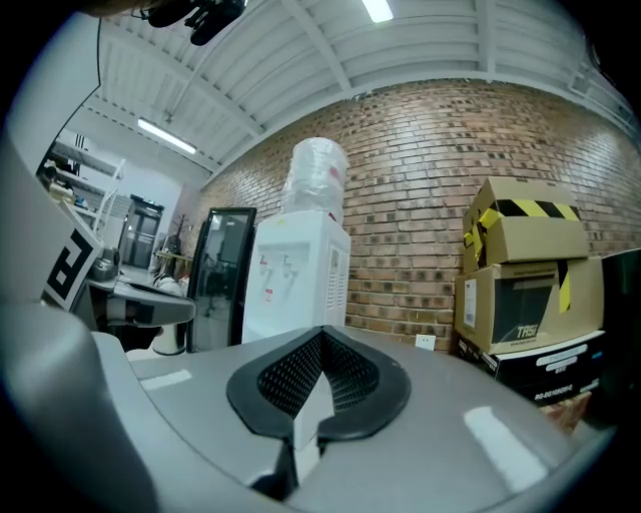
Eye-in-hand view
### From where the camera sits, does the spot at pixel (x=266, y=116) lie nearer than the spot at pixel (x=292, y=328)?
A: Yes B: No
B

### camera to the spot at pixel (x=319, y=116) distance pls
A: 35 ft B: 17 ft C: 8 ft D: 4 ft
D

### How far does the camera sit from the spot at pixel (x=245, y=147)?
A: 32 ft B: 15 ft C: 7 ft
C

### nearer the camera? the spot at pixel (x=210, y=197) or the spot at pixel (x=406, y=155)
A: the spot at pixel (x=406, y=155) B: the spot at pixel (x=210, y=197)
A

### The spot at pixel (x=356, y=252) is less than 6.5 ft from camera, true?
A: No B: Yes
B

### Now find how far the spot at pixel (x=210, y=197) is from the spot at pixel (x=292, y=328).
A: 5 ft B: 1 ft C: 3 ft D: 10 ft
D

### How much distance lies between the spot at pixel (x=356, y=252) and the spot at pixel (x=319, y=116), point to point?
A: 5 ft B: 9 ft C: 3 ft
A

